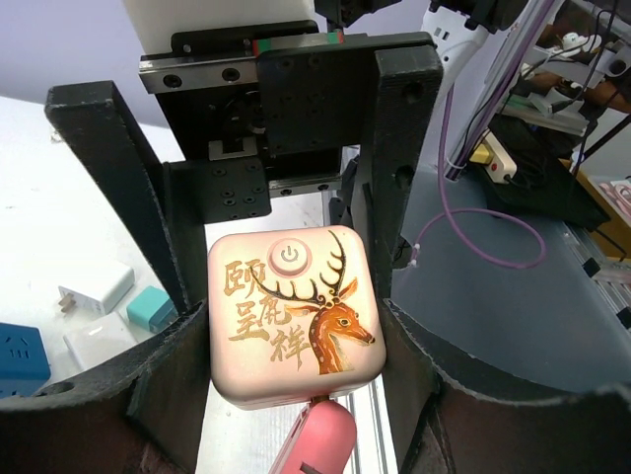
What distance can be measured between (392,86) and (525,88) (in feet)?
4.556

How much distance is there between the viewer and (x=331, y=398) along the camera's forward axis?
0.137 m

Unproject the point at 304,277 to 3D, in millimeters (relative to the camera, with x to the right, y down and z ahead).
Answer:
(-6, 13, 133)

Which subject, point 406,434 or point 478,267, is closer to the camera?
point 406,434

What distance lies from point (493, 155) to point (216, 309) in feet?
2.688

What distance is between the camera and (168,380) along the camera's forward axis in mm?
91

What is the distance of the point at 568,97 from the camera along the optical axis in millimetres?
1204

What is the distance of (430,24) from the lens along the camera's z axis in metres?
0.411

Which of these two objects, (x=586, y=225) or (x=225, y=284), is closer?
(x=225, y=284)

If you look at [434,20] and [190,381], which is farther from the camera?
[434,20]

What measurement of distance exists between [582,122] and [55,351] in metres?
1.483

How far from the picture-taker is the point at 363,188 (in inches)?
6.08

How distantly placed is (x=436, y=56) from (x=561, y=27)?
89.5 centimetres

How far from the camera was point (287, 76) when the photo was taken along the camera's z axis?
5.15 inches

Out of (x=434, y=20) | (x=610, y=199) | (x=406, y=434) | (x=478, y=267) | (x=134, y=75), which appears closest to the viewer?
(x=406, y=434)

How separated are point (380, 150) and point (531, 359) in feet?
1.711

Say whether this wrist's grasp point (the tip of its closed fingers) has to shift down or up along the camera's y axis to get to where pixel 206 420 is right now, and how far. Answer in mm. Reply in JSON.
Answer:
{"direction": "down", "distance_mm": 155}

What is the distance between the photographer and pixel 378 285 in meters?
0.163

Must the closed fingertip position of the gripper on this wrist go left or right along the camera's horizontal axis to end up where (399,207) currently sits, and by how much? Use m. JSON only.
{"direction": "right", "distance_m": 0.040}

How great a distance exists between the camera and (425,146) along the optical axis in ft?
2.751

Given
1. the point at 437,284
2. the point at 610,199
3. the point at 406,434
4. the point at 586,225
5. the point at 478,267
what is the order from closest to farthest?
the point at 406,434, the point at 437,284, the point at 478,267, the point at 586,225, the point at 610,199

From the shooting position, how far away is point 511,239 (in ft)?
2.421

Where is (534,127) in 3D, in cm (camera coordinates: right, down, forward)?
(69.0, -36.3, 123.3)

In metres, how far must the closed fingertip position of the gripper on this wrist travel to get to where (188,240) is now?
0.059

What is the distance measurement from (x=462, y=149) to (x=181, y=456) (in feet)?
2.694

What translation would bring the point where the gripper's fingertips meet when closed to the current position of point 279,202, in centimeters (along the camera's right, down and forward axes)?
(-6.3, -8.7, 50.2)

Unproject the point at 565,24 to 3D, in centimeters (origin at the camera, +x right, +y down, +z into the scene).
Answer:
(50.8, -45.0, 79.3)
